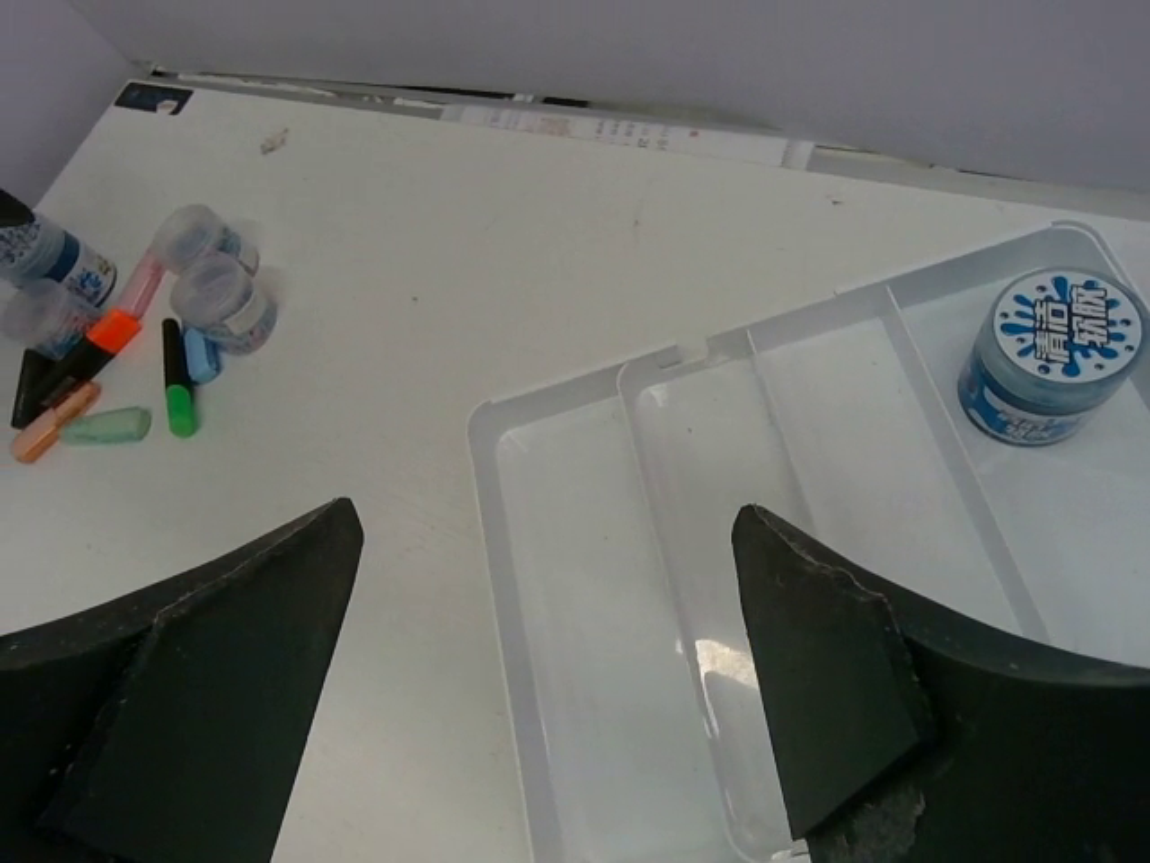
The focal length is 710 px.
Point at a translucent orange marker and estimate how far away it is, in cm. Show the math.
Position in the image: (38, 439)
Endpoints: (15, 458), (98, 383)
Size in the image = √((98 - 15)² + (458 - 383)²) = 112 px
Physical size ≈ 8.8 cm
Depth = focal length × physical size / size in the image = 710 × 8.8 / 112 = 55.8 cm
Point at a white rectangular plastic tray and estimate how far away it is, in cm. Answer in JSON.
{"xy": [816, 414], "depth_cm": 40.8}
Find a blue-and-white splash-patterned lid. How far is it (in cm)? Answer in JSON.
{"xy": [1068, 324], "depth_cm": 31.9}
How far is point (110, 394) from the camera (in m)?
0.59
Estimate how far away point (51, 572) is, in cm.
53.1
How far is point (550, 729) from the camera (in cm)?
38.5
